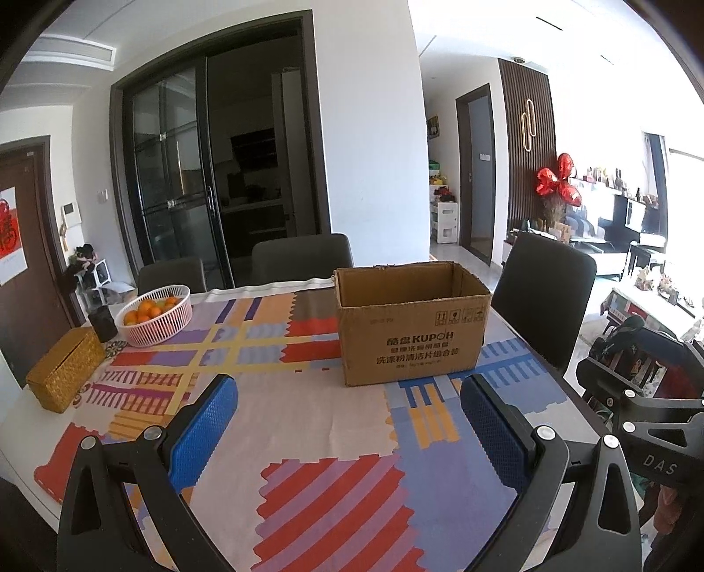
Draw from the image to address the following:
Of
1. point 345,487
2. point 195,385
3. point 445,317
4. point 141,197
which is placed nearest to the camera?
point 345,487

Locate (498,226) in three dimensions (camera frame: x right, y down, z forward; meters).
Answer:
(1.597, -0.777, 2.493)

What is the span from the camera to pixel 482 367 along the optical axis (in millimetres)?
437

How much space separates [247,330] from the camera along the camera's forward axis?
61.8 cm

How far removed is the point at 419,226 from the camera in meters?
1.58

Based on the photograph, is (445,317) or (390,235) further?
(390,235)

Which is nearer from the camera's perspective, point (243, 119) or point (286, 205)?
point (286, 205)

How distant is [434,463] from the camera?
28.9cm

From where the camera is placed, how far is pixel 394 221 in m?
1.56

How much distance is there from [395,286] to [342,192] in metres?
1.13

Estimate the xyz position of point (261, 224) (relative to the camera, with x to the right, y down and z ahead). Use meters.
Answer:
(-1.171, -1.002, 3.385)

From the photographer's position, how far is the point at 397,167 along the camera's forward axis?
1.42 metres

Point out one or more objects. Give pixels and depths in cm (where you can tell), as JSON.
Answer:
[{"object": "dark cup", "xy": [101, 324]}, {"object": "patterned tablecloth", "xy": [272, 423], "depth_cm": 37.0}, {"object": "open brown cardboard box", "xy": [412, 327], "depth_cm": 38.0}, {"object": "woven gold tissue box", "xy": [65, 369]}]

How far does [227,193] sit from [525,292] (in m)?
3.83

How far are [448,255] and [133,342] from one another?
3380mm

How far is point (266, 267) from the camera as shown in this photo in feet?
3.12

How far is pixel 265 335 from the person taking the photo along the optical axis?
59.0 cm

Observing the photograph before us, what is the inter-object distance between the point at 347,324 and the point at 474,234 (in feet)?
12.47
